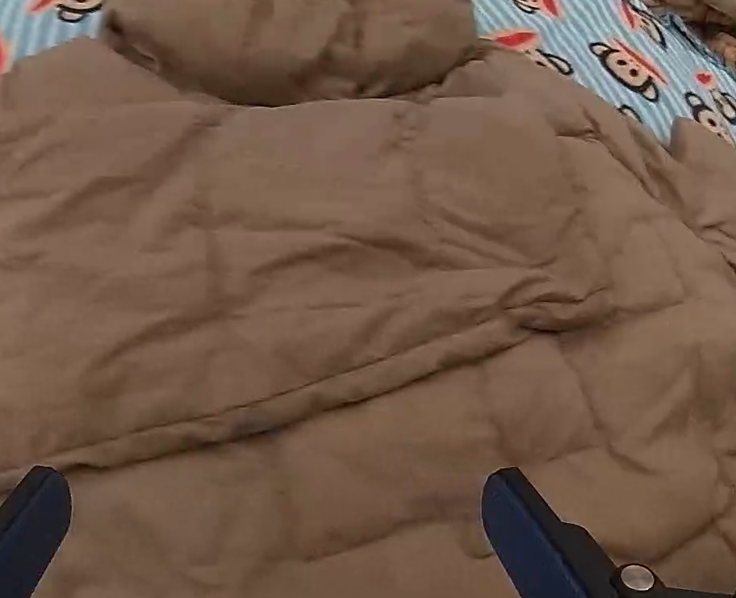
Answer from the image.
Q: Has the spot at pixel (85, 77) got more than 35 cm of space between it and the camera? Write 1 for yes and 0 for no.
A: 0
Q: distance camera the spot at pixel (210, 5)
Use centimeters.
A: 23.0 cm
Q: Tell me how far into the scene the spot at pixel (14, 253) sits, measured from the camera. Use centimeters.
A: 16.1 cm
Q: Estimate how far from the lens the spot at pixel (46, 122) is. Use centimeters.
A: 18.7 cm
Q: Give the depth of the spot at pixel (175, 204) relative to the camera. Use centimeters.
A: 18.6 cm
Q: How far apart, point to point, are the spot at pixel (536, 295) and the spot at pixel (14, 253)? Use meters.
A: 0.224 m
